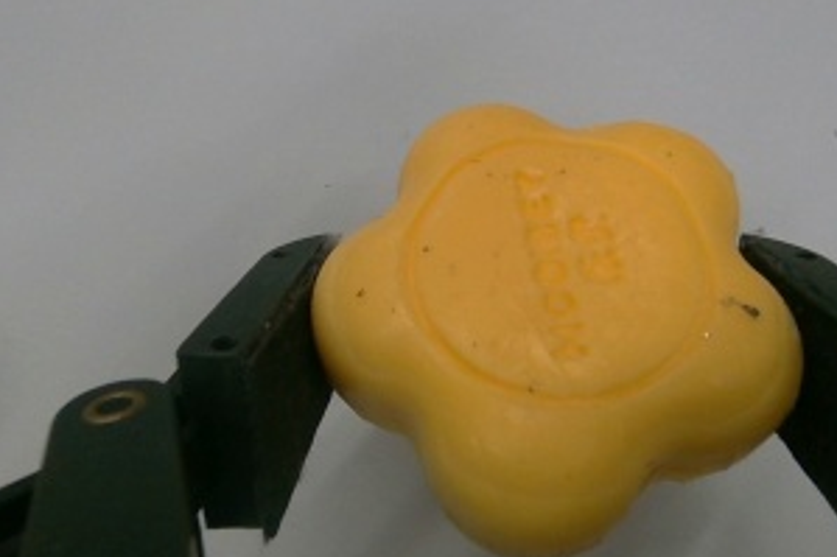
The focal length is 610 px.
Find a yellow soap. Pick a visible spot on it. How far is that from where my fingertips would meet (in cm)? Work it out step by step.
Where the fingertips would meet: pixel (522, 281), depth ≈ 11.4 cm
Yellow soap: pixel (555, 331), depth ≈ 6.8 cm
Forward = object depth - fingertip depth = 6.8 - 11.4 = -4.6 cm
Right of the fingertips ≈ 0.0 cm
Down from the fingertips ≈ 0.3 cm
Total distance = √(forward² + right² + down²) = √((-4.6)² + 0.0² + 0.3²) = 4.6 cm
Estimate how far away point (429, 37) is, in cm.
17.2
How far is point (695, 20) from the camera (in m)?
0.170
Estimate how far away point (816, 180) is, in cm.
14.8
